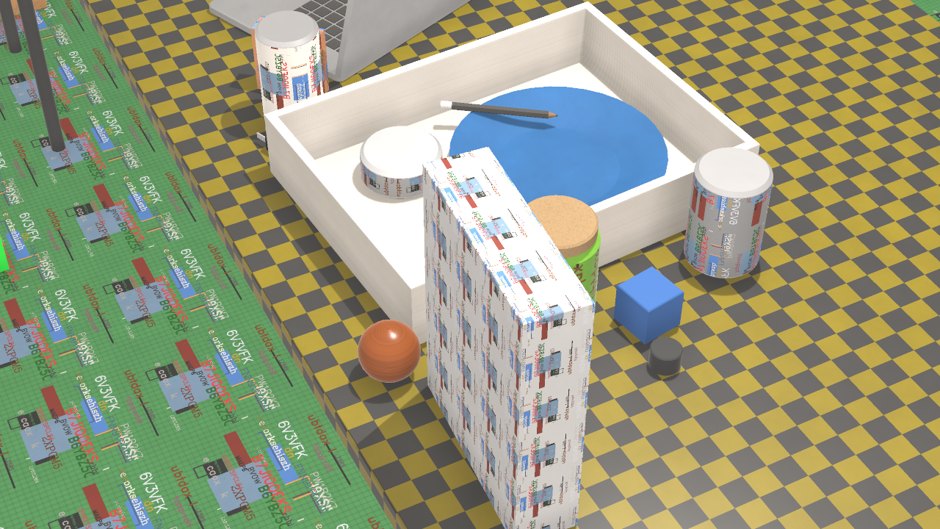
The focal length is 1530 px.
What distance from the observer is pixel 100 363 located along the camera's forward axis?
266.0 centimetres

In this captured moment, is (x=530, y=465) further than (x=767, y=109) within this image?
No

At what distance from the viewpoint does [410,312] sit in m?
1.389

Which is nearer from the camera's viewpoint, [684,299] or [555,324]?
[555,324]

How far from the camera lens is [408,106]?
5.381 feet

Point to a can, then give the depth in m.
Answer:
[727,212], 1.424 m

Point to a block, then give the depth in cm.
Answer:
(648, 305), 139.5 cm

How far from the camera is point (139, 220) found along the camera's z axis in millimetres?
2938

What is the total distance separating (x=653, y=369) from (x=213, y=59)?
672 millimetres

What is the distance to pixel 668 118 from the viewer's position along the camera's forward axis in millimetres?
1629

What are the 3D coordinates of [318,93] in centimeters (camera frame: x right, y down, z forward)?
(-16.2, -18.2, 162.6)

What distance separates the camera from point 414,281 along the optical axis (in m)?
1.372

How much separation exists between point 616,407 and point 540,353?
0.280 m

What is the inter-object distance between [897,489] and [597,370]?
28.2 cm

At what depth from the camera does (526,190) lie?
157.1 cm

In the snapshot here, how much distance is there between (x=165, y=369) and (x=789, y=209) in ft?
4.609

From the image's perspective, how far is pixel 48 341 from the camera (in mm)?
2699

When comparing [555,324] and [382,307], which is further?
[382,307]

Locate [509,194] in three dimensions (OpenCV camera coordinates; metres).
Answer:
(0.030, -0.054, 1.178)
